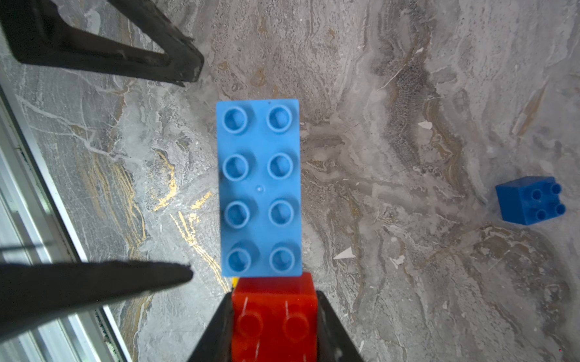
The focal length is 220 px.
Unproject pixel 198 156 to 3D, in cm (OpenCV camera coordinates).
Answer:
(-8.4, -2.0, 19.3)

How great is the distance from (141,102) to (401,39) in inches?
9.37

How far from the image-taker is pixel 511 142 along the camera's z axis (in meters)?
0.214

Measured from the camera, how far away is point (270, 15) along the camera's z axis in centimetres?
19.3

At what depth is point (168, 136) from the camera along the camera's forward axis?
7.48 inches

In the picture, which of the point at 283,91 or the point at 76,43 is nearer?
the point at 76,43

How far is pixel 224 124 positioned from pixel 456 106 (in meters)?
0.221

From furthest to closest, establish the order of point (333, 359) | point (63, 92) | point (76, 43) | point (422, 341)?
point (422, 341), point (63, 92), point (76, 43), point (333, 359)

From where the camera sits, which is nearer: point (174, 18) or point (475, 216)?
point (174, 18)

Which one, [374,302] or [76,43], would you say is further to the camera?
[374,302]

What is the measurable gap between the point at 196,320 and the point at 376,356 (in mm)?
172

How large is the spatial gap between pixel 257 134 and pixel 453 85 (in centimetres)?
21.2

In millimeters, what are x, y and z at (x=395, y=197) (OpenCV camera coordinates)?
(96, 14, 208)

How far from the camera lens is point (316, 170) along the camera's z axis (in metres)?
0.201

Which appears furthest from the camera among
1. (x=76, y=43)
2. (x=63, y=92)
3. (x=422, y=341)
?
(x=422, y=341)

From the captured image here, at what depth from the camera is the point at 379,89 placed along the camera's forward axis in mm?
203

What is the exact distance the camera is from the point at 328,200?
0.666ft

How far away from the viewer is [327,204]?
203mm

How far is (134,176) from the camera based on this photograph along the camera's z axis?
0.189 metres

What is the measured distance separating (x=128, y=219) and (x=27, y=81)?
0.479 ft

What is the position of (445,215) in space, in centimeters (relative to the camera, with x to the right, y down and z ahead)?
(14.2, 3.0, 21.2)

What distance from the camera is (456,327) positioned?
217mm

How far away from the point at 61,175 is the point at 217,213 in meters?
0.145
